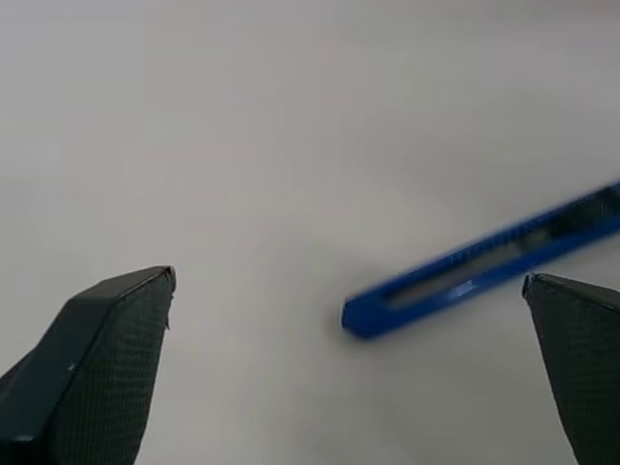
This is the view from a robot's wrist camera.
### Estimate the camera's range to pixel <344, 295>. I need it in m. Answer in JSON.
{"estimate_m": 0.170}

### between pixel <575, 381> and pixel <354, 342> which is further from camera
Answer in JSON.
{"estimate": "pixel <354, 342>"}

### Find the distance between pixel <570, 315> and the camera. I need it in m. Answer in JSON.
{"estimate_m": 0.087}

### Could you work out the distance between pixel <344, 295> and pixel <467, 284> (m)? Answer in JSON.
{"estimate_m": 0.039}

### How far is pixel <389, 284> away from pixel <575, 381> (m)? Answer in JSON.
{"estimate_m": 0.079}

